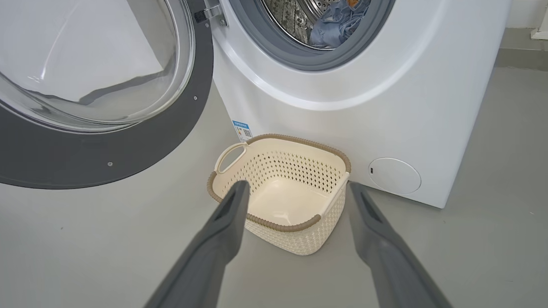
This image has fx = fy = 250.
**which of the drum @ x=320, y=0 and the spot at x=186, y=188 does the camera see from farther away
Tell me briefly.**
I'd go with the spot at x=186, y=188.

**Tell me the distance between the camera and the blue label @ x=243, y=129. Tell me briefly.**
Estimated at 70.6 centimetres.

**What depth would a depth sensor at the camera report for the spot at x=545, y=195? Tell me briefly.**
About 43.3 centimetres from the camera.

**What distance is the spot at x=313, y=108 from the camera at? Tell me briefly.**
48.9 centimetres, roughly.

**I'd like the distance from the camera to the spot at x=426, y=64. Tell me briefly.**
The camera is 31.0 centimetres from the spot at x=426, y=64.

